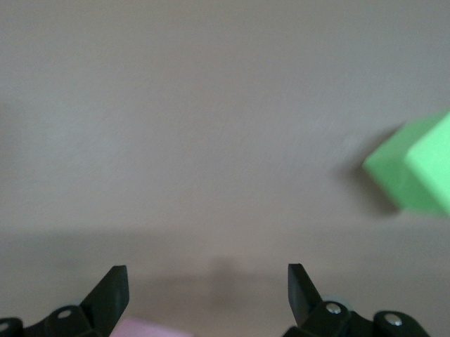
**With pixel x increasing to the right, is the green block near [410, 165]'s x-coordinate minus the image centre's x positive or negative?**
positive

**To lose sight of the purple block near [130, 326] as quickly as possible by panning, which way should the camera go, right or left?**
right

**A tray lid slides in from the camera's right side. Which is hidden first: the purple block near [130, 326] or the green block near [410, 165]?**
the green block

